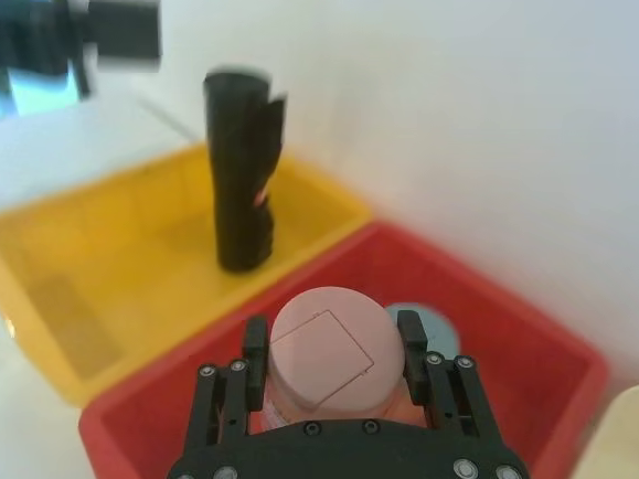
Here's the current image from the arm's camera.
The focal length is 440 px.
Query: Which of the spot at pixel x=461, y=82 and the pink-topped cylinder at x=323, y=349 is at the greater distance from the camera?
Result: spot at pixel x=461, y=82
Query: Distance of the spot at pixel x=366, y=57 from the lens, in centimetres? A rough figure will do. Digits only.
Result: 34
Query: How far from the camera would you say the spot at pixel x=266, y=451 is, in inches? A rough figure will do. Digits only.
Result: 4
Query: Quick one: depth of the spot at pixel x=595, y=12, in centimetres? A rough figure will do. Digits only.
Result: 22
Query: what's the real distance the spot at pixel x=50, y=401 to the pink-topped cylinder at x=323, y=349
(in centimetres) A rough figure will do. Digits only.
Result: 20
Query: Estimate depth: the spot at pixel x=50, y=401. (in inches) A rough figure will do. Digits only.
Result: 10
